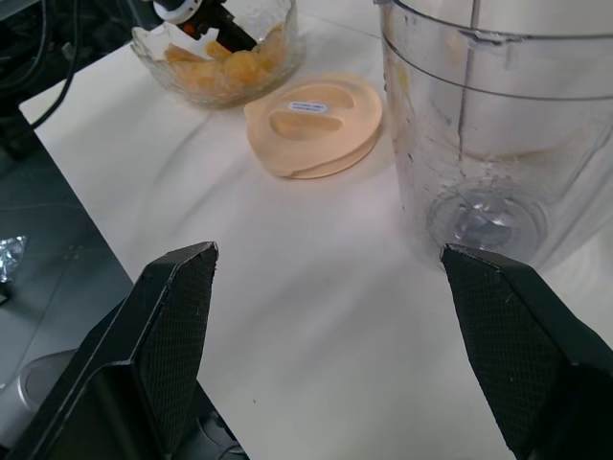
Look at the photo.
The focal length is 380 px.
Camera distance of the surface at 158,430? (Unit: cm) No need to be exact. 6
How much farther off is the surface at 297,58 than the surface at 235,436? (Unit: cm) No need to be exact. 24
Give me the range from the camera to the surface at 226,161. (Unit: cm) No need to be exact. 37
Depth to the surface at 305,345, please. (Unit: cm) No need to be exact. 24
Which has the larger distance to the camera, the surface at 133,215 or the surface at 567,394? surface at 133,215
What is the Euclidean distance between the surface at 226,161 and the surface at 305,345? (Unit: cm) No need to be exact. 20
